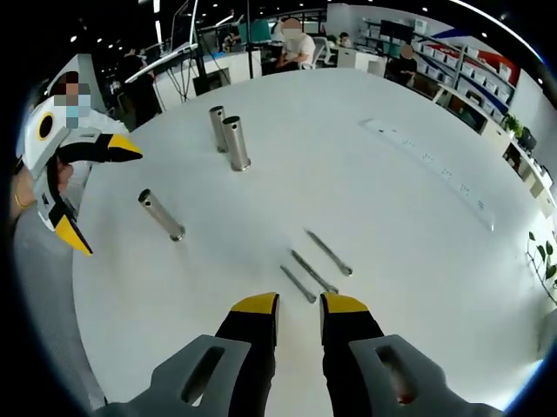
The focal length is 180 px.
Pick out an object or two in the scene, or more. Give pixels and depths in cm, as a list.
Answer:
- cotter pins [312,270]: 14.4 cm

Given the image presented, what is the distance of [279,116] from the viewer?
0.30 meters

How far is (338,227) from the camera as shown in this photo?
6.64 inches

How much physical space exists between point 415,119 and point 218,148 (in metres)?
0.45

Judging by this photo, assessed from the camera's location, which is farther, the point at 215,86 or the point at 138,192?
the point at 215,86

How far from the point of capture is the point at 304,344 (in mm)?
111

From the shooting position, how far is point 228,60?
1.35 m

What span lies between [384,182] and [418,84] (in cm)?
525.7

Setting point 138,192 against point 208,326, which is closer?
point 208,326

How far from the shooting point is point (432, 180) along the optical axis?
20.9 centimetres

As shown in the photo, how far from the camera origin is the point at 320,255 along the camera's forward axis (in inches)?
6.03

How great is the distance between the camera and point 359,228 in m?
0.17

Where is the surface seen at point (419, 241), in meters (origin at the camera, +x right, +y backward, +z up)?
(0.134, -0.156, -0.030)

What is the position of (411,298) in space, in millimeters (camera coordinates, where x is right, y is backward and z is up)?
(107, -124, -76)

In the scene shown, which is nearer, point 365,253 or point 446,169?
point 365,253

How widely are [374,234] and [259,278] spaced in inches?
4.44

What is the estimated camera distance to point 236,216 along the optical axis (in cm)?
17.7

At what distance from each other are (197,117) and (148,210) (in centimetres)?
30.6
